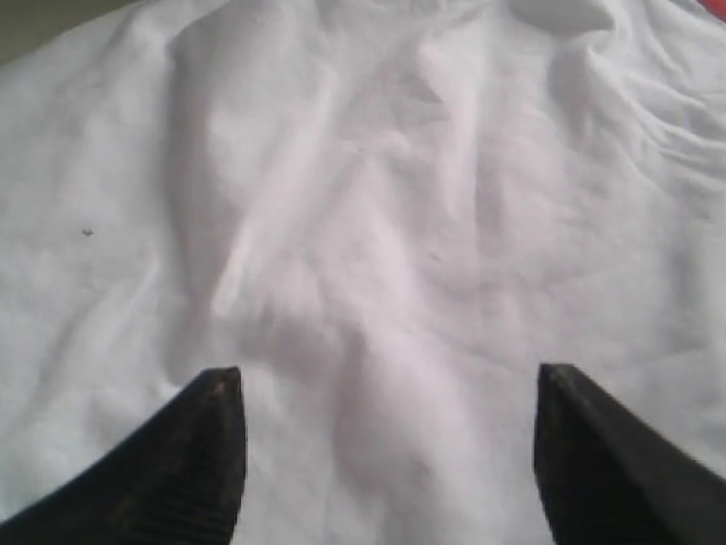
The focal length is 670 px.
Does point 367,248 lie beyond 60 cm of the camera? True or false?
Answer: false
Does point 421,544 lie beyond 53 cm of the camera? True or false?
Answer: false
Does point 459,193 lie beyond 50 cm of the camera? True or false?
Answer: false
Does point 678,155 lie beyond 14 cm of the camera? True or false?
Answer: true
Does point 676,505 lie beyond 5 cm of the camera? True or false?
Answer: true
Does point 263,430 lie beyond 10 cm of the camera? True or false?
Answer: true
